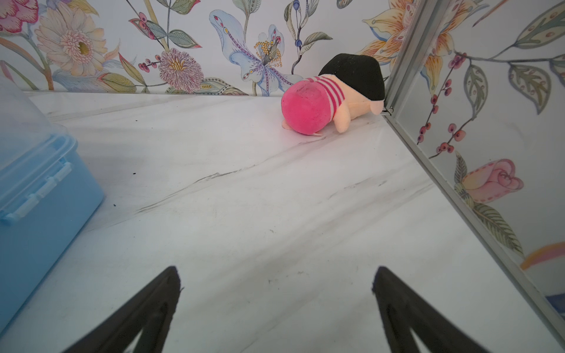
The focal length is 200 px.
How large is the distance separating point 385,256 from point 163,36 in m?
0.487

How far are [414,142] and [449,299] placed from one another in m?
0.315

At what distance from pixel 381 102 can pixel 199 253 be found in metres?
0.332

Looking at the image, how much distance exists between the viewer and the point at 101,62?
405 mm

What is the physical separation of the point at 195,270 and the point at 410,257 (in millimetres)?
202

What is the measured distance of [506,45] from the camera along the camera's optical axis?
0.830 ft

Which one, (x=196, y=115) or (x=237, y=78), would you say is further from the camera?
(x=237, y=78)

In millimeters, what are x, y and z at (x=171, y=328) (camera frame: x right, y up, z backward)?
(-77, -113, -147)

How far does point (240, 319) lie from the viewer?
0.152m

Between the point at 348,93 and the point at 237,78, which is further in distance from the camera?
the point at 237,78

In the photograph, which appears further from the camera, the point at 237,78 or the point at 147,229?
the point at 237,78

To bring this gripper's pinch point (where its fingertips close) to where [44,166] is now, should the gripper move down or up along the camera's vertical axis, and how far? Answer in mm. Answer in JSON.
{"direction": "up", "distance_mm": 51}

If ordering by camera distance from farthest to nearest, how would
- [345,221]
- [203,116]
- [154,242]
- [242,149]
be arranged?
[203,116], [242,149], [345,221], [154,242]

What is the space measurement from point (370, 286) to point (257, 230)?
11.3 centimetres

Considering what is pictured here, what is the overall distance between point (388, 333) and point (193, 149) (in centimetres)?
27.8

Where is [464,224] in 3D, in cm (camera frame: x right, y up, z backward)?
(21.0, -5.9, -21.8)

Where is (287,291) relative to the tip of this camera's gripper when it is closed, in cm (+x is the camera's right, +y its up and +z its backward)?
(1.2, -4.8, -7.3)

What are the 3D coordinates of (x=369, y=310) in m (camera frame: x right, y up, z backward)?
(0.077, -0.109, -0.159)

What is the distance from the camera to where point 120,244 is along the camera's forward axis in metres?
0.189

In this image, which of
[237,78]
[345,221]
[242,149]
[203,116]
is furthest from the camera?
[237,78]

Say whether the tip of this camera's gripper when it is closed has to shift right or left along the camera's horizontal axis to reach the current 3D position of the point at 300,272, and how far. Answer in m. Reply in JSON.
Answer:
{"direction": "right", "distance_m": 0.024}

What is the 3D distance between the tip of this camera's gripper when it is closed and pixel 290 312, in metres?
0.086

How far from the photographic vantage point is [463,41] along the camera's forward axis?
307mm

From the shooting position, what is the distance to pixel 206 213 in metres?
0.216

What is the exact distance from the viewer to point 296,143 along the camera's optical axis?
1.008 ft

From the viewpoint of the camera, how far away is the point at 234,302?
160 millimetres

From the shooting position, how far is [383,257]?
0.624 feet
